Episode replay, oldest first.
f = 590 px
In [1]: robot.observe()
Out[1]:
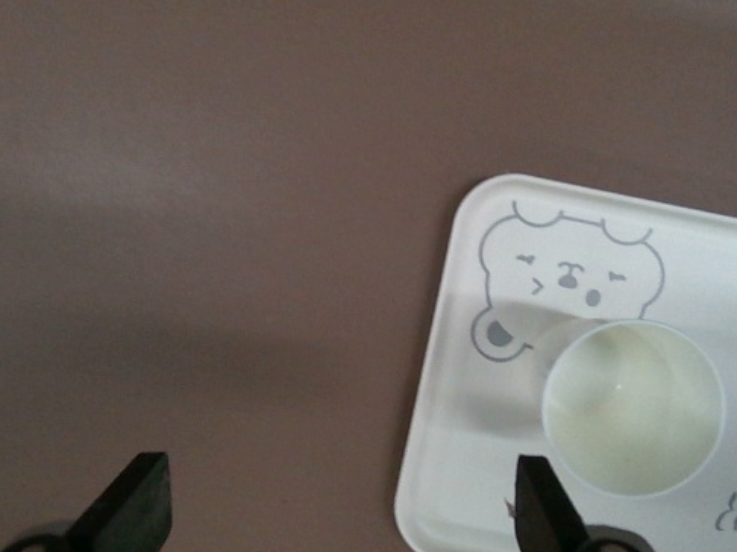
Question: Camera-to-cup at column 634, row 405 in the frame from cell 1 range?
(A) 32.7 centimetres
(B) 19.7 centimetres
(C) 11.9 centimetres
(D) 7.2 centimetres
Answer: A

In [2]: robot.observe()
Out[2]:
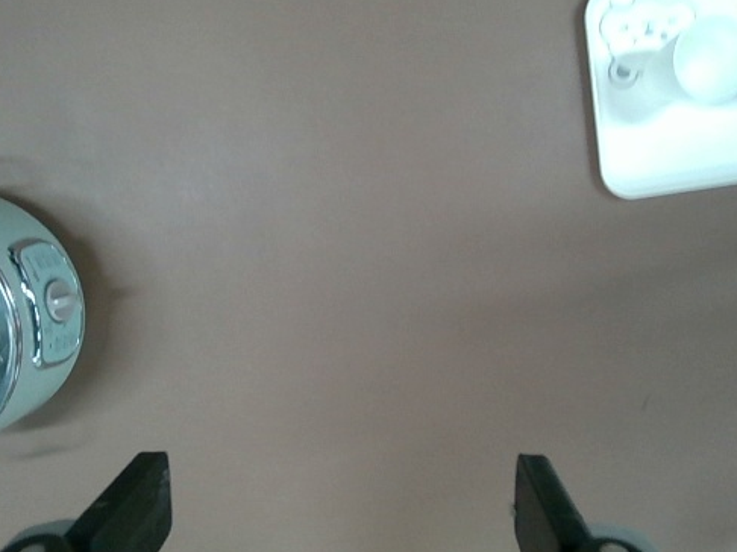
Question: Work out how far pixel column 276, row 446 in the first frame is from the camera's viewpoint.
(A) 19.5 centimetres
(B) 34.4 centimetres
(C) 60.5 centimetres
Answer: B

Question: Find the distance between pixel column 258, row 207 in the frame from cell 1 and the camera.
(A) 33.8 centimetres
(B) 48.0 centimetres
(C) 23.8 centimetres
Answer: A

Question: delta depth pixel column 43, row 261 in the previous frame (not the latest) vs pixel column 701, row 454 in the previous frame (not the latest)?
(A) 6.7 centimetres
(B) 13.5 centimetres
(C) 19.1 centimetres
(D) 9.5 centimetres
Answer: D

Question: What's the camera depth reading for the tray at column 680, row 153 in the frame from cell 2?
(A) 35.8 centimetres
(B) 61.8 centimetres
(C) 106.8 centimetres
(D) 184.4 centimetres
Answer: B

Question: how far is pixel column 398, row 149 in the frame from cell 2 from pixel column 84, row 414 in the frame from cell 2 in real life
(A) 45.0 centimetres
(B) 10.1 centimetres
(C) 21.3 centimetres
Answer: A

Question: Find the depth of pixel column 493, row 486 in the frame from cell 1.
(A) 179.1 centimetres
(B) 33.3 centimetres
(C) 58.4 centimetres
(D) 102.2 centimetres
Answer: B

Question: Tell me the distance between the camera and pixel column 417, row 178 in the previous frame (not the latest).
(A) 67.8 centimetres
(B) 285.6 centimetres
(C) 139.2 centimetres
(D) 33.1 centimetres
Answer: D

